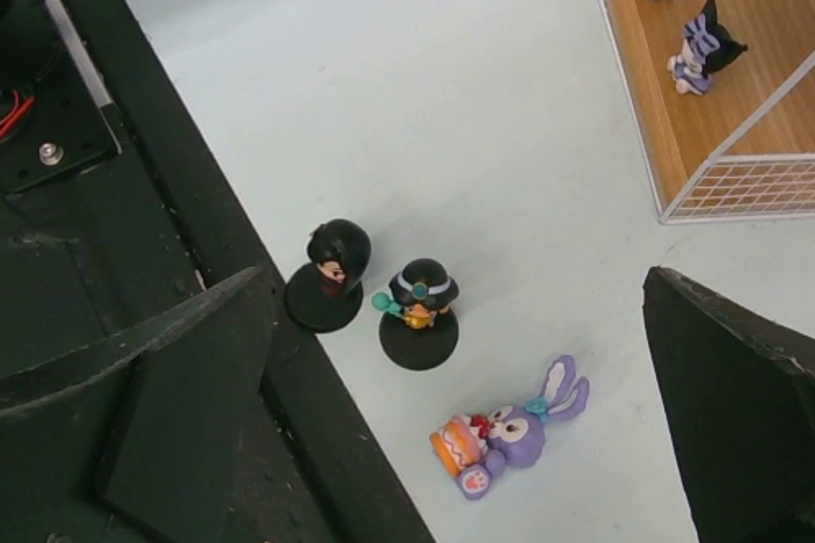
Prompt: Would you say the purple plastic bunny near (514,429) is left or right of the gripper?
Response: I'm going with right.

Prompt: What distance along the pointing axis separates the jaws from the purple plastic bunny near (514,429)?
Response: Approx. 0.039 metres.

